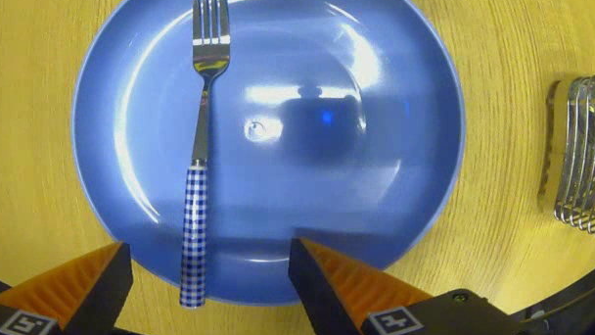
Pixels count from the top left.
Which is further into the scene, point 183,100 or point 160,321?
Point 160,321

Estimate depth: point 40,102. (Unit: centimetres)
About 17.2 centimeters

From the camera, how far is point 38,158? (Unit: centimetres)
About 18.0 centimeters

